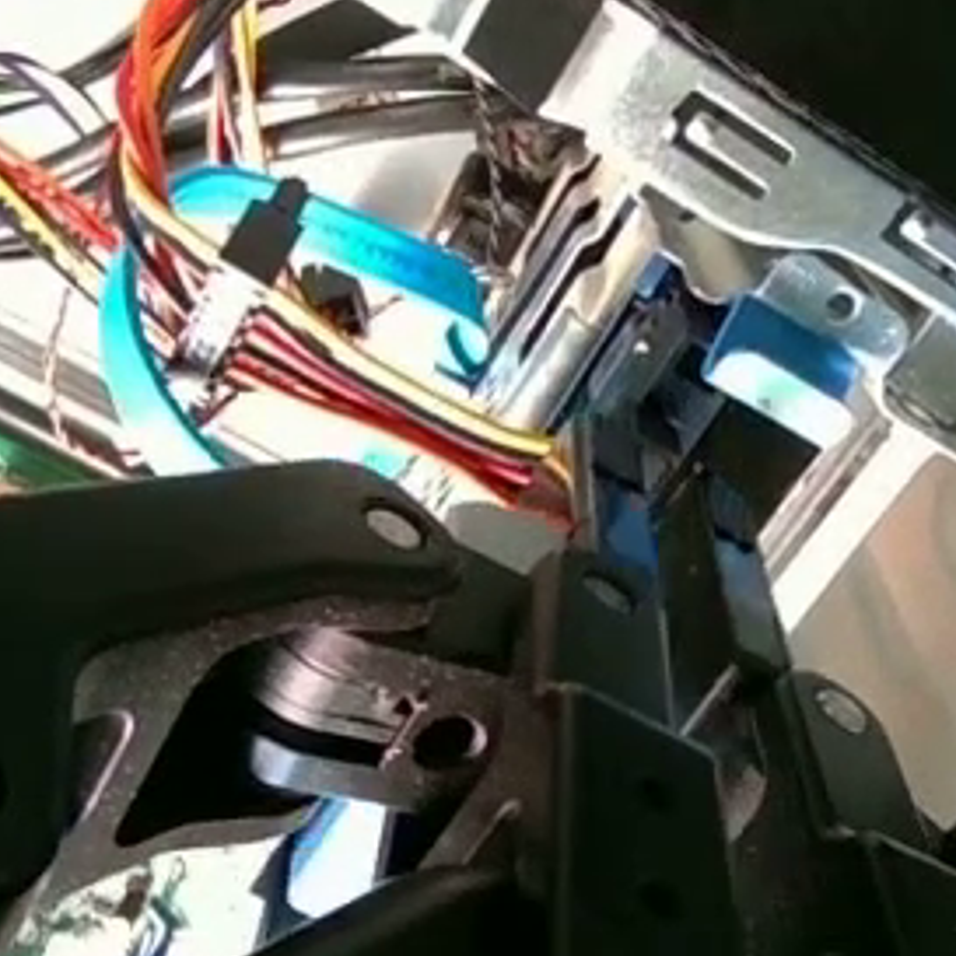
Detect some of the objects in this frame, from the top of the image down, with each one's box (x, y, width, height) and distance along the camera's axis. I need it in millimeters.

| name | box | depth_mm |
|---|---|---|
| blue flat cable | [172, 165, 318, 224] | 196 |
| blue flat cable | [98, 249, 130, 227] | 150 |

